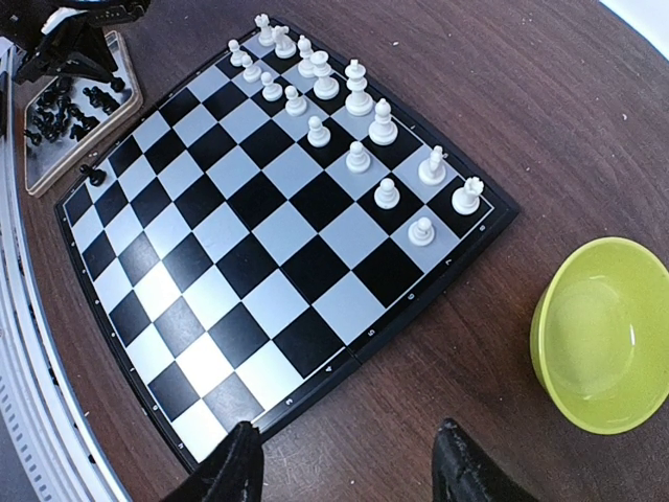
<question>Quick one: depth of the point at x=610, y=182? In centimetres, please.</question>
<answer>22.5</answer>
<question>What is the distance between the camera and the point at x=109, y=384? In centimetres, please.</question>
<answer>22.8</answer>
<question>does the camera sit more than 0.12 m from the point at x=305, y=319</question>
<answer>Yes.</answer>
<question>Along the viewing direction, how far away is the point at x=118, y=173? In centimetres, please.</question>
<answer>25.8</answer>
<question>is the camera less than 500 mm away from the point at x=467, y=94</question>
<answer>Yes.</answer>
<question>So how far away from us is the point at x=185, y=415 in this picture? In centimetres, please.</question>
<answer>20.1</answer>
